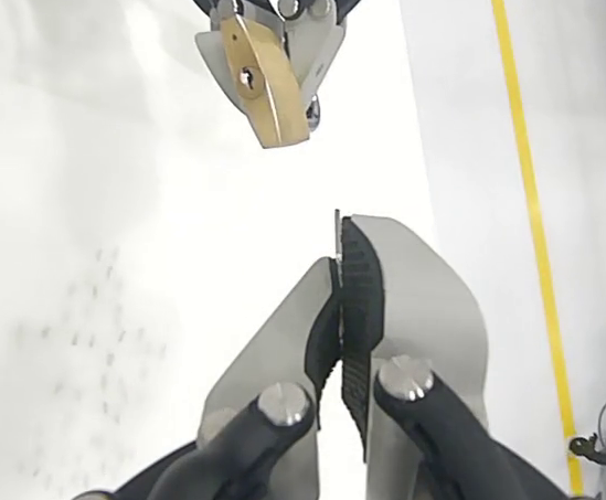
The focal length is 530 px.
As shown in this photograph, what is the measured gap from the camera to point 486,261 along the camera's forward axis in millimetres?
1812

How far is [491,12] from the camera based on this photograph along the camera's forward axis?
2.049 meters

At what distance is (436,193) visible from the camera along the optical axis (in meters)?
1.696

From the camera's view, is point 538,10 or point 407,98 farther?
point 538,10

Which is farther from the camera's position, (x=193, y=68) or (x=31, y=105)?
(x=193, y=68)

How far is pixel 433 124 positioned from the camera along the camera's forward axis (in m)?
1.734

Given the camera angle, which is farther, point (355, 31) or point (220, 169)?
point (355, 31)

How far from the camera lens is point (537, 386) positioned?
1.914 meters

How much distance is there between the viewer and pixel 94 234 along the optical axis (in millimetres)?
334

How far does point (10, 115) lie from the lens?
31.4 centimetres

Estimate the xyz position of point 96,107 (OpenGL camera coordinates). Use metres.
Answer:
(-0.133, 0.094, -0.345)

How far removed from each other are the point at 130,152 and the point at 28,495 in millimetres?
218

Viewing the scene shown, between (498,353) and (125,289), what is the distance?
66.47 inches

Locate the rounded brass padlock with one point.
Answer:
[265,86]

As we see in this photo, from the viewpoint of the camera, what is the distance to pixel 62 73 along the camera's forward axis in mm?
336

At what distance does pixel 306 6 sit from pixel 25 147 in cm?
21.1

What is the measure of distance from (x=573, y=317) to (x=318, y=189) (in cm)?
205.7

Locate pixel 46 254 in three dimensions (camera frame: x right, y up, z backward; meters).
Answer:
(-0.152, -0.002, -0.316)

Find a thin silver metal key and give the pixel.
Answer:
(336, 233)
